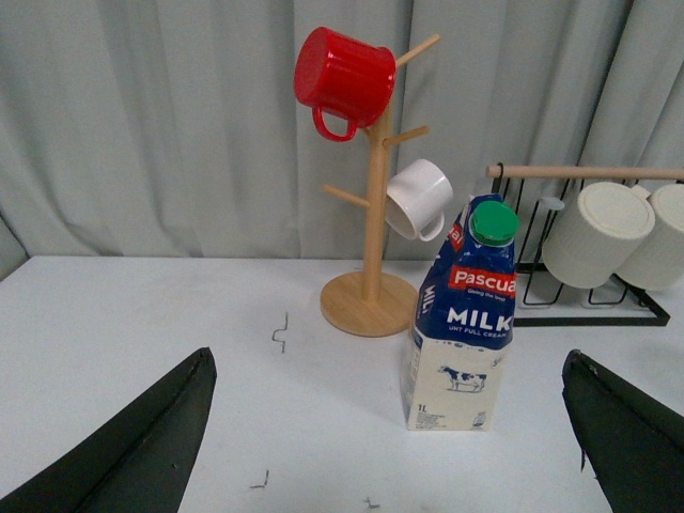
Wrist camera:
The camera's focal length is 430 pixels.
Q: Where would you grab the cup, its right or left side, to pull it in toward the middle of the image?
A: Left.
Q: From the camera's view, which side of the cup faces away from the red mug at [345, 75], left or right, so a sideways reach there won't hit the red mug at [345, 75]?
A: Right.
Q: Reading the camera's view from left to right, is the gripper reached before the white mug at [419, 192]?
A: Yes.
